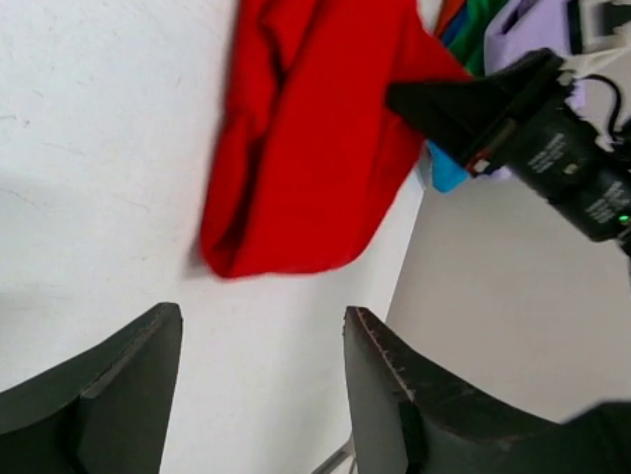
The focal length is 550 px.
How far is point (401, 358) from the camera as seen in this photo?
10.4cm

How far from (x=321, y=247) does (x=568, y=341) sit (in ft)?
1.641

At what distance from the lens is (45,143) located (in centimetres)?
19.1

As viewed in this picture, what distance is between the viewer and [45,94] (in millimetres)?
185

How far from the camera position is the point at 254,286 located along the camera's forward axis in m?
0.380

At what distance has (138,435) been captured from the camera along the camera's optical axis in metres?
0.105

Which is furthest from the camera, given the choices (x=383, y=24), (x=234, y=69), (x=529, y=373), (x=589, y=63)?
(x=529, y=373)

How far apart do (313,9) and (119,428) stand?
10.69 inches

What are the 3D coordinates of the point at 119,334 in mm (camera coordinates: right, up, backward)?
(-42, -21, -114)

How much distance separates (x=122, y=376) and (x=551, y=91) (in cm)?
37.9

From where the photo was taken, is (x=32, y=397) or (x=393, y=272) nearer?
(x=32, y=397)

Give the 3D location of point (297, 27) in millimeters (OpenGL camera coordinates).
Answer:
(-10, 113, -299)

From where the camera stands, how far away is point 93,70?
7.92 inches

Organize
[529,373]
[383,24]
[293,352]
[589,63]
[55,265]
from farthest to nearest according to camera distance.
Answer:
[529,373]
[293,352]
[589,63]
[383,24]
[55,265]

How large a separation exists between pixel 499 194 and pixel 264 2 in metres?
0.593

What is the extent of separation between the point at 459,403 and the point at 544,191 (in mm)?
379

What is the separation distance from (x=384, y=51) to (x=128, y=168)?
8.65 inches

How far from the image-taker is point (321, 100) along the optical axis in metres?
0.338

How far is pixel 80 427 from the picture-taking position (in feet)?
0.246

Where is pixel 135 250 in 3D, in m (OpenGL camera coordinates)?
(-0.084, -0.006, -0.251)

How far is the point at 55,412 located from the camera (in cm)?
7.3

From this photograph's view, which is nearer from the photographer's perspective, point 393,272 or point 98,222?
point 98,222
